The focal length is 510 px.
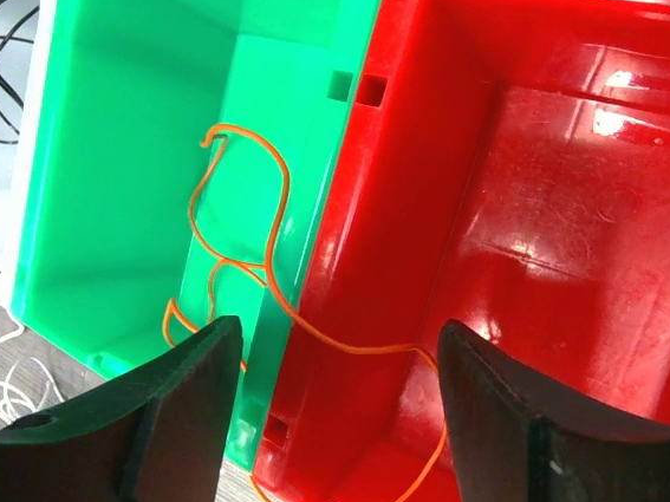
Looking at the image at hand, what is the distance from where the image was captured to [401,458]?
0.634 feet

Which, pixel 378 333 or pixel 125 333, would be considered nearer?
pixel 378 333

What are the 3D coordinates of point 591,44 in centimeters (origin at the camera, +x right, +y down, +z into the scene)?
(6.0, -4.8, 11.8)

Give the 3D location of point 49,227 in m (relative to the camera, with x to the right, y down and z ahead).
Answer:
(-0.104, -0.009, 0.187)

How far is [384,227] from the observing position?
13.6cm

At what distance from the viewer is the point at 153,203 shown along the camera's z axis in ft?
0.733

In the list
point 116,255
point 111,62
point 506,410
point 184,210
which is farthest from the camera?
point 184,210

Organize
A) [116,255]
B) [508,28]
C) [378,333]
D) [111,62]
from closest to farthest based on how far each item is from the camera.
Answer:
[508,28]
[378,333]
[111,62]
[116,255]

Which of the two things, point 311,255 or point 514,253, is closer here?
point 311,255

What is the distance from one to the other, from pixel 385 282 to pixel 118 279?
129 mm

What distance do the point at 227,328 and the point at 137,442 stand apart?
5.7 centimetres

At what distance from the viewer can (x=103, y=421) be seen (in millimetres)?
72

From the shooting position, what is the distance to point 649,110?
0.502ft

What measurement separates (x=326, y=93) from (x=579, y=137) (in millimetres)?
91

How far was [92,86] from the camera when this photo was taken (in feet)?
0.604

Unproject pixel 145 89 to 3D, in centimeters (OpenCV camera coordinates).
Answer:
(-7.4, -6.3, 20.3)

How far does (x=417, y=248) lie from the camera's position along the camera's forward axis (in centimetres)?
16.3

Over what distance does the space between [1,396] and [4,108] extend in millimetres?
197

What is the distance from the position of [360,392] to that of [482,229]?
7.2cm

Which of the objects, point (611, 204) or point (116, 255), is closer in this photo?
point (611, 204)

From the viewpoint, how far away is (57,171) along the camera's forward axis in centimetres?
18.3

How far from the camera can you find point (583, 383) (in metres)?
0.167
